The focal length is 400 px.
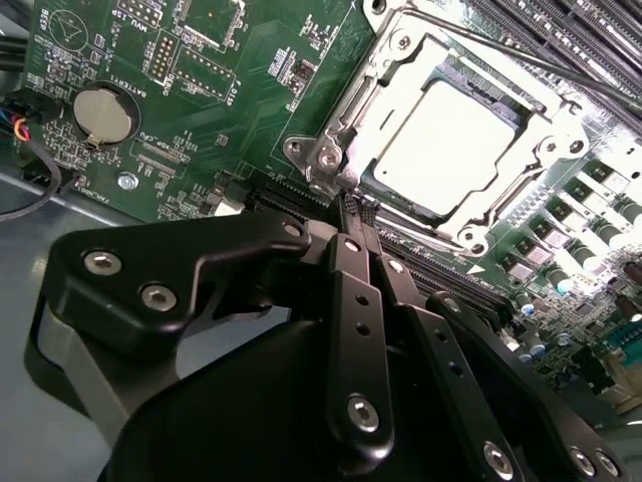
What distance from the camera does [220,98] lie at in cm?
14.4

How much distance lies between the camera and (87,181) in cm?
16.1

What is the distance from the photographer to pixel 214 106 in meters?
0.145

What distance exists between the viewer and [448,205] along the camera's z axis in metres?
0.160

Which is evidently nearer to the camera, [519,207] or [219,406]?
[219,406]

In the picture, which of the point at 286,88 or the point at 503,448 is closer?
the point at 503,448

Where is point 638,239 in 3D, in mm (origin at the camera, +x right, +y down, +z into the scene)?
(145, 1, 178)

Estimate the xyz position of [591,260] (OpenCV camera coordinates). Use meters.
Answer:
(0.121, 0.010, 0.174)

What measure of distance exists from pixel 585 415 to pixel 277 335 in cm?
21.6

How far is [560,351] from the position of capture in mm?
220

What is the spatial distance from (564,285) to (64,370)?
194mm

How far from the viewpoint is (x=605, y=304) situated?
20.0 centimetres

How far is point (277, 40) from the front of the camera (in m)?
0.133

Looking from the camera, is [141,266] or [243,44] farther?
[243,44]

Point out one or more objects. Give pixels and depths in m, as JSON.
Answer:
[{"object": "green motherboard", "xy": [232, 111], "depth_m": 0.146}, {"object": "cpu", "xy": [446, 141], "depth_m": 0.145}]

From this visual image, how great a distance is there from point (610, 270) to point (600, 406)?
0.078 metres

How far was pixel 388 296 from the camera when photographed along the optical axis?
0.111 m

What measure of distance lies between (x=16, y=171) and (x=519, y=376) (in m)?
0.187
